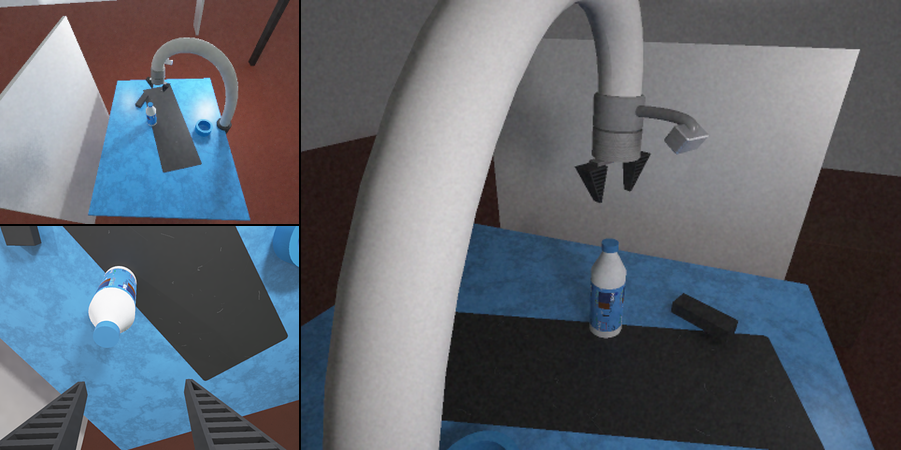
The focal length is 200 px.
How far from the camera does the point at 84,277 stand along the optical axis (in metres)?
0.38

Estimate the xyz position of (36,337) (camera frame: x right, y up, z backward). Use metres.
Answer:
(-0.251, 0.002, -0.455)

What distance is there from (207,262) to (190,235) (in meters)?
0.06

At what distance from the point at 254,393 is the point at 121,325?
1.649 feet

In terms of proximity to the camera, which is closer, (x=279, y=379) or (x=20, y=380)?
(x=279, y=379)

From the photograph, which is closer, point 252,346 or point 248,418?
point 252,346

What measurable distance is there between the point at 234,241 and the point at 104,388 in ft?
1.48

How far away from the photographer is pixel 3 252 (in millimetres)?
355

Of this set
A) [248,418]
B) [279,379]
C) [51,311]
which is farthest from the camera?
[248,418]

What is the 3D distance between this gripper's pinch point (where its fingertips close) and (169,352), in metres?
0.36

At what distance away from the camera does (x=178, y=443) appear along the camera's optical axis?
2063mm

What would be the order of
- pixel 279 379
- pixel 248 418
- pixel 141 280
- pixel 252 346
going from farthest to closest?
pixel 248 418 → pixel 279 379 → pixel 252 346 → pixel 141 280

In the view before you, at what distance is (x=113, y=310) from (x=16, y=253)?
9.63 inches

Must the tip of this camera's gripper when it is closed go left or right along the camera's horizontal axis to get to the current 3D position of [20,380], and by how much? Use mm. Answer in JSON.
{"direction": "left", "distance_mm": 436}

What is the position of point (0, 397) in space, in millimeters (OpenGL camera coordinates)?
(-451, -179, -618)

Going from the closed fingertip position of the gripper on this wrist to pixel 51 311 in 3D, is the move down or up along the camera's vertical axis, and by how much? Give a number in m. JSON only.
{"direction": "up", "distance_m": 0.087}

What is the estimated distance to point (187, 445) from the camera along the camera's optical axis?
82.22 inches

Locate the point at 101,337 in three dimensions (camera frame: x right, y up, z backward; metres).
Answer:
(-0.055, 0.000, -0.236)

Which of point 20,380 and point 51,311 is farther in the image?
point 20,380

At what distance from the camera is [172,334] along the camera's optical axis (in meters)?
0.46

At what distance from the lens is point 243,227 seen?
34.7 cm

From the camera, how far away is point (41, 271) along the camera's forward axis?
0.38m

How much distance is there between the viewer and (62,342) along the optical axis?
465mm

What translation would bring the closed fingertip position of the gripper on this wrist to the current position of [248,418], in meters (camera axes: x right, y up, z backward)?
(0.912, -0.705, -1.735)

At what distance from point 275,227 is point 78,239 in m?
0.34

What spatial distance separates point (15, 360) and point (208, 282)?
691mm

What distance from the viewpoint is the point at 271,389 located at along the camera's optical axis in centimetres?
57.8
